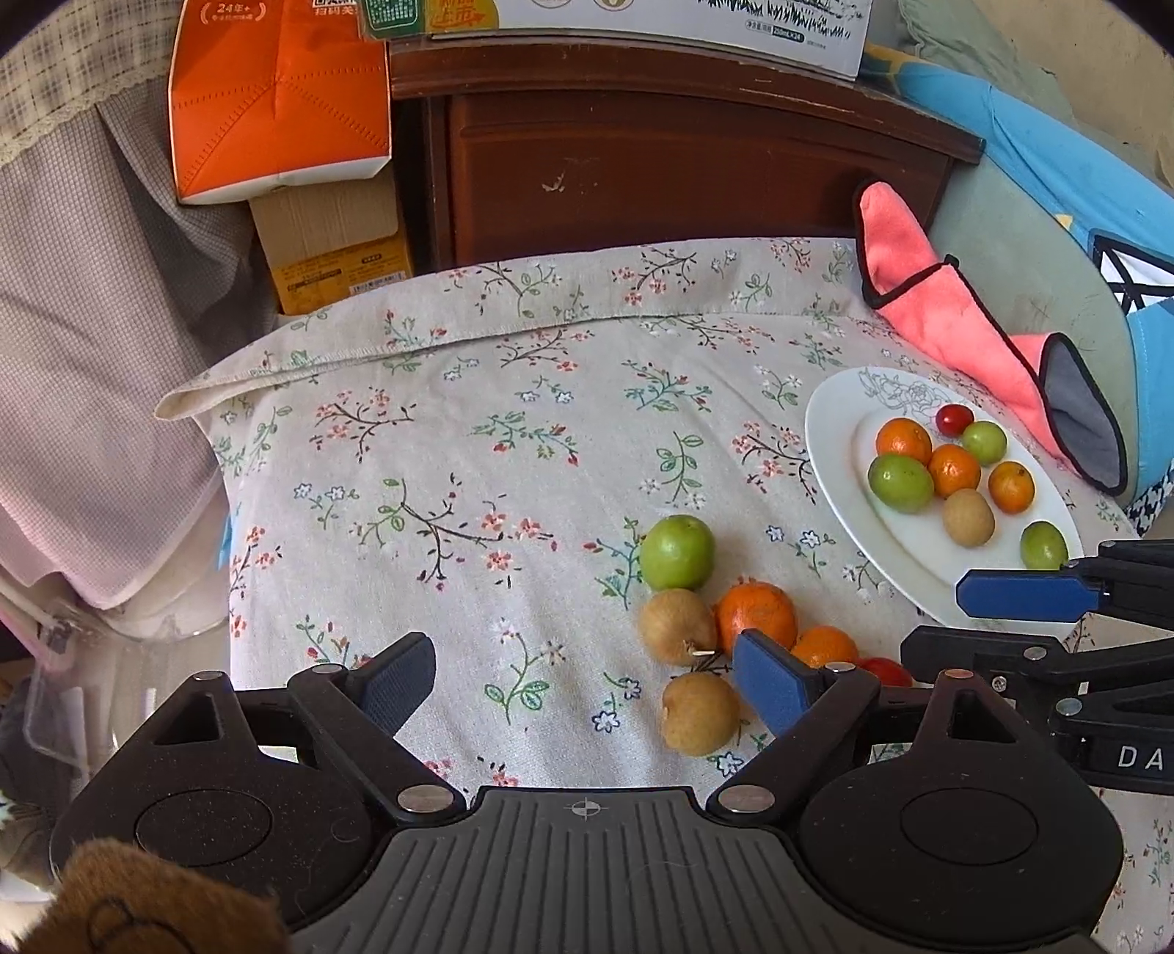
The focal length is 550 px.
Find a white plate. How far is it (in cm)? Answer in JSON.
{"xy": [910, 548], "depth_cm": 24.0}
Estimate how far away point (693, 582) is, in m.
0.21
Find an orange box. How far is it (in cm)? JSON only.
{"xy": [279, 94], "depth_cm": 26.1}
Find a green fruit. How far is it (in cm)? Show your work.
Position in the image: (679, 548)
Endpoints: (640, 552), (715, 552)
Span in the image = 715 - 640 = 75 px
Physical span ~ 2.9 cm
Distance from the camera = focal length * physical span / span in the image = 550 * 2.9 / 75 = 21.3 cm
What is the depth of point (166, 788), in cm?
4.9
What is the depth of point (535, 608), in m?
0.22
